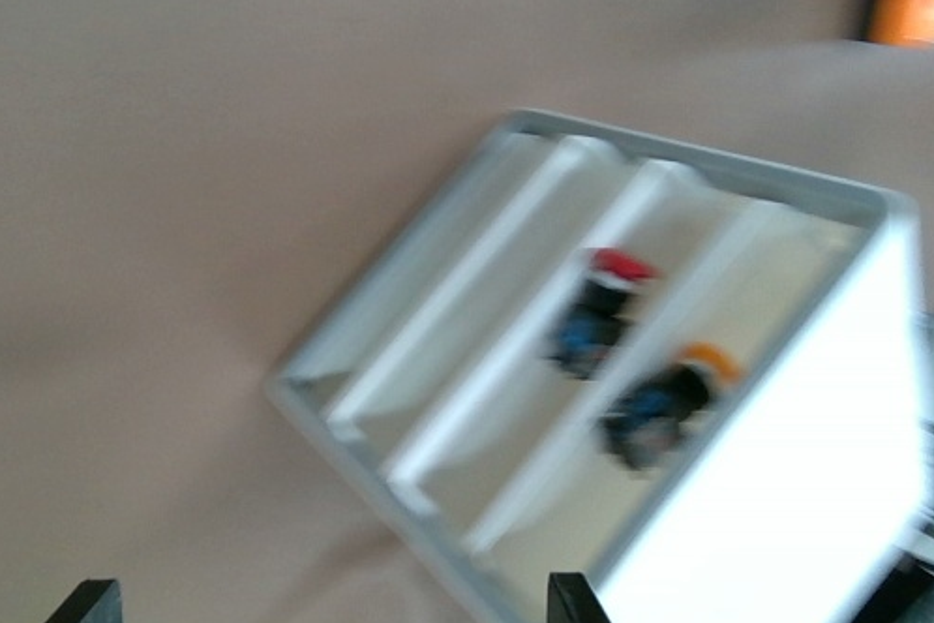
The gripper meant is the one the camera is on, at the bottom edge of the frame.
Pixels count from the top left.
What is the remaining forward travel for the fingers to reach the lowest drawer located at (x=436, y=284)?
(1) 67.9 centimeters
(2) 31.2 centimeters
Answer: 2
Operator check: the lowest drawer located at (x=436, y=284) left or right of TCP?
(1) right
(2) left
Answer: 1
